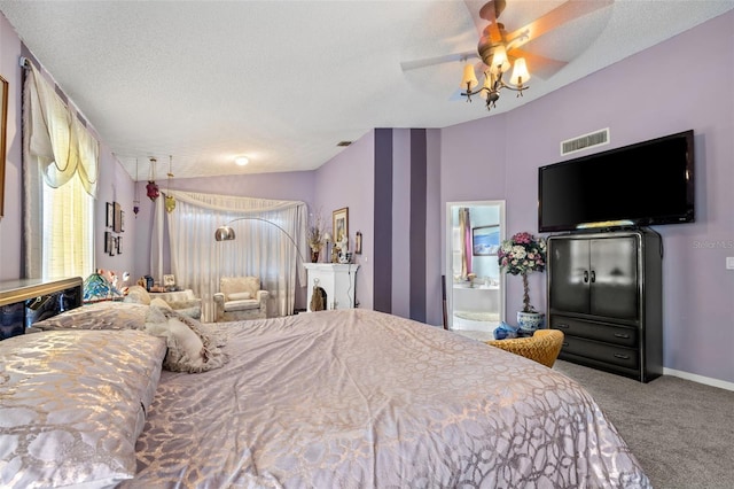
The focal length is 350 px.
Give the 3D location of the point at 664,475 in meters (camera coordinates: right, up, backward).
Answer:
(1.52, -1.18, -1.78)

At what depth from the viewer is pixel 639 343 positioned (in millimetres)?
3051

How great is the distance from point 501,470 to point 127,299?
3.82 meters

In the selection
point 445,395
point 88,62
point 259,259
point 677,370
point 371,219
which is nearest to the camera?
point 445,395

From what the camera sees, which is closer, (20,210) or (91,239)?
(20,210)

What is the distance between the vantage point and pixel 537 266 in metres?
4.20

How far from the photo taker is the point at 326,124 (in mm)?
4559

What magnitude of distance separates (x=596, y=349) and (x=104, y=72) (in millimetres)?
4898

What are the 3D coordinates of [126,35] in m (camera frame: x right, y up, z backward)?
(-1.59, 1.38, -2.29)

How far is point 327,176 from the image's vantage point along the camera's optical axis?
6551 millimetres

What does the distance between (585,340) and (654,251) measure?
1038 mm

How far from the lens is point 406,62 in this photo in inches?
110

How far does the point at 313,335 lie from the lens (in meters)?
2.07

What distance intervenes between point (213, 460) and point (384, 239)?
424 cm

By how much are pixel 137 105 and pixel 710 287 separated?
5395 mm

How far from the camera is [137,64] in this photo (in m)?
2.62

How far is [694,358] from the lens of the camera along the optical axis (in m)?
3.08

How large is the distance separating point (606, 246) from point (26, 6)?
463cm

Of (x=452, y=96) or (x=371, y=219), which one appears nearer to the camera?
(x=452, y=96)

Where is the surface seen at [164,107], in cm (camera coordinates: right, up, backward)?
(-197, 134, -338)

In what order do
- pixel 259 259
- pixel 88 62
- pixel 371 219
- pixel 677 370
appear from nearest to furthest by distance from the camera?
pixel 88 62
pixel 677 370
pixel 371 219
pixel 259 259

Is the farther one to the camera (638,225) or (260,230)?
(260,230)

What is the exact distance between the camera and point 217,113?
3695 mm
